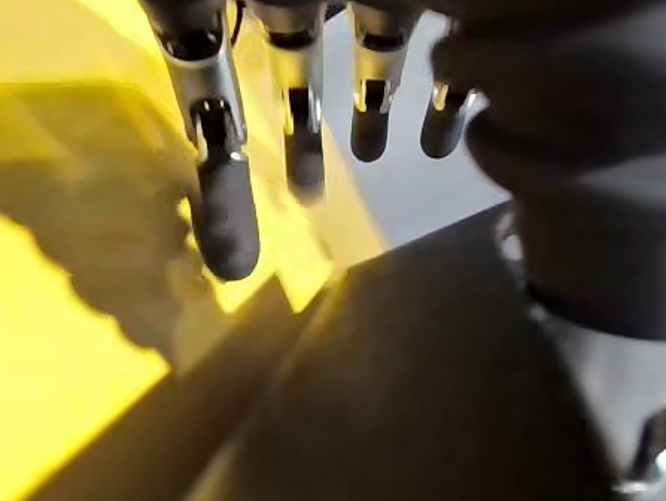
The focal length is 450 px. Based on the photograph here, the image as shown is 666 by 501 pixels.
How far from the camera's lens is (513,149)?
5.5 centimetres

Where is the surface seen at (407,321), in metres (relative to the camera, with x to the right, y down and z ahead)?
(0.016, 0.015, 0.096)

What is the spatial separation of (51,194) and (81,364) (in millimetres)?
61

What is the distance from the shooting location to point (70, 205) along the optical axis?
0.139m

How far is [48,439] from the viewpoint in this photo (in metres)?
0.089

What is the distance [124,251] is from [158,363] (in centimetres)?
2.8

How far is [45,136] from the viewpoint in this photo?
13.7 cm

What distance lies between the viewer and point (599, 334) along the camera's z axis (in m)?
0.062

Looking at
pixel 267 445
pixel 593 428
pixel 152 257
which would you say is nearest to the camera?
pixel 593 428

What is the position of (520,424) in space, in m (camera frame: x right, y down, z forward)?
(0.026, 0.024, 0.060)

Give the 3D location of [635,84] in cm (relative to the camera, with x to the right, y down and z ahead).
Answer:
(2.6, -1.4, 3.8)

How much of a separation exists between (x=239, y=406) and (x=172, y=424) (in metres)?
0.016

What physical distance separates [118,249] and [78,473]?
49 mm

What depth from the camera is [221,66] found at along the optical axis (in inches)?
3.87

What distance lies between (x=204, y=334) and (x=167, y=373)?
1.6 cm

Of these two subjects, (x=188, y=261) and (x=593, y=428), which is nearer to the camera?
(x=593, y=428)

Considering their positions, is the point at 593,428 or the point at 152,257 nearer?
the point at 593,428

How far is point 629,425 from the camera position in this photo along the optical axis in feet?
0.217

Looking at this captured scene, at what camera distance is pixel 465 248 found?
11.0 cm

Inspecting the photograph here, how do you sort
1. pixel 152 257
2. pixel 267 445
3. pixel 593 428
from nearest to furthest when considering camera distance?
pixel 593 428
pixel 267 445
pixel 152 257

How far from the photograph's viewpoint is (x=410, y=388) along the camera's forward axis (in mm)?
76

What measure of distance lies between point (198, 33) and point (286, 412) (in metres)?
0.075

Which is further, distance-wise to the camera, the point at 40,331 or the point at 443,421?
the point at 40,331
